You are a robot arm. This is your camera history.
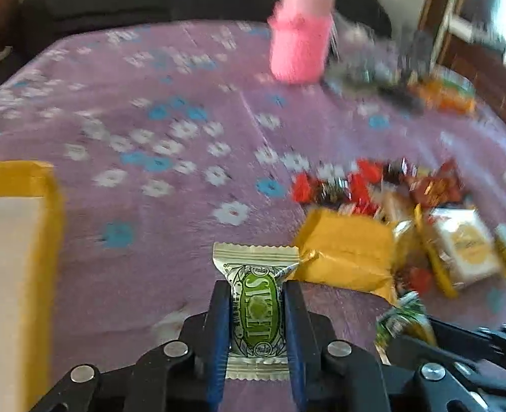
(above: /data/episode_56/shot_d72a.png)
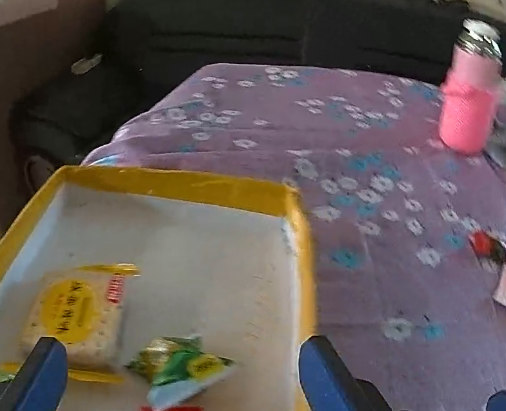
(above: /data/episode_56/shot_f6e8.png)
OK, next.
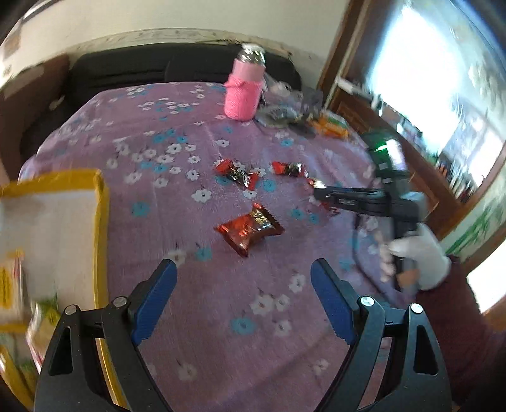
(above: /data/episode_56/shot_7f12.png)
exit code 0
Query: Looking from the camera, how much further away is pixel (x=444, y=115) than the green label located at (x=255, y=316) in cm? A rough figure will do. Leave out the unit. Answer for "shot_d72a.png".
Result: 32
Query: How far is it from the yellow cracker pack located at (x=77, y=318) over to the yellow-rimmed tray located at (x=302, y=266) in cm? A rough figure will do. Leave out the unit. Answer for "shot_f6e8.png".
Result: 16
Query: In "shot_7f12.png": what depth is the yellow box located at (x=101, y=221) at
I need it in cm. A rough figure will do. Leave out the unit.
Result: 16
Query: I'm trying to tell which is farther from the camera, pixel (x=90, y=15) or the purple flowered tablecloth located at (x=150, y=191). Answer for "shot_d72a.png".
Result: pixel (x=90, y=15)
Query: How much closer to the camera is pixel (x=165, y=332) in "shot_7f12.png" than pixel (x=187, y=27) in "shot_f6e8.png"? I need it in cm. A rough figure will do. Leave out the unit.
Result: 138
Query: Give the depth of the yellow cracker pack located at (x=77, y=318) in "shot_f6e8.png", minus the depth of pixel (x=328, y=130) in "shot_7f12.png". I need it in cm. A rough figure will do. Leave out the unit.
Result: -24
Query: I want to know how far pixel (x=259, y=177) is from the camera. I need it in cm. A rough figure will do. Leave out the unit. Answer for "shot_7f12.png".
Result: 31
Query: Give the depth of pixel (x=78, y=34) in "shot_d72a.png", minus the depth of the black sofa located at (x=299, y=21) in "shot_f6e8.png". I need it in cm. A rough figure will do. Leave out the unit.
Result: -34
